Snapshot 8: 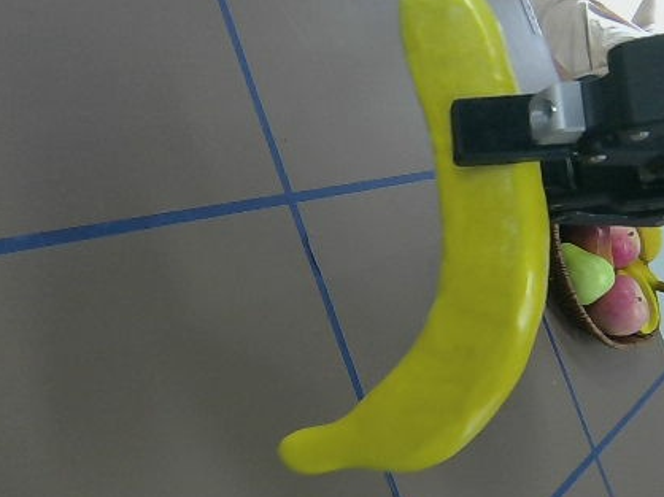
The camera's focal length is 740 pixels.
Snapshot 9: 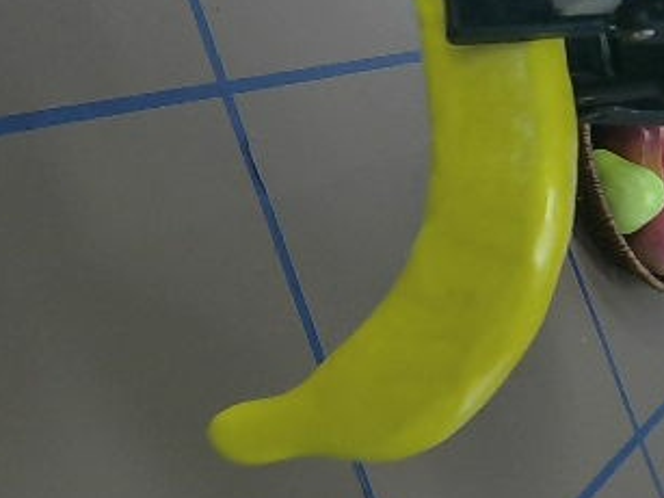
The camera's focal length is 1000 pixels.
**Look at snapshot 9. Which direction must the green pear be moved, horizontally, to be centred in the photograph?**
Left.

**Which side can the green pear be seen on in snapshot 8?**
Right.

